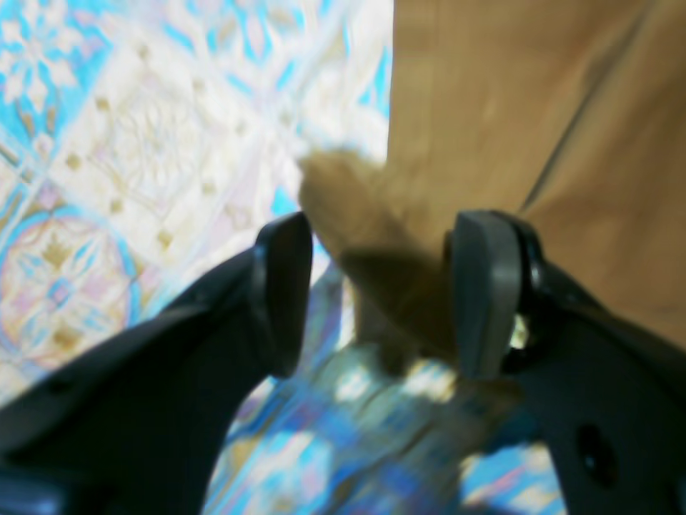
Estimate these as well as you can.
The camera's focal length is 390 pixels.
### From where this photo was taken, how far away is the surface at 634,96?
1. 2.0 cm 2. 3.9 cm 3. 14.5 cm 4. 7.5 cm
3

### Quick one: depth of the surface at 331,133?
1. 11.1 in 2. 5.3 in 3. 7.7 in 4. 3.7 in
3

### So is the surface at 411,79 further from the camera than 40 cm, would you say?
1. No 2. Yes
1

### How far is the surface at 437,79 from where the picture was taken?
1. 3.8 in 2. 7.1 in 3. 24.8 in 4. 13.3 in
2

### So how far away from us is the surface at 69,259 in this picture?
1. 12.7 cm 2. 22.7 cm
2

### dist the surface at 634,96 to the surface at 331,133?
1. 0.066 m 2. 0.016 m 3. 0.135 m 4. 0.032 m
3

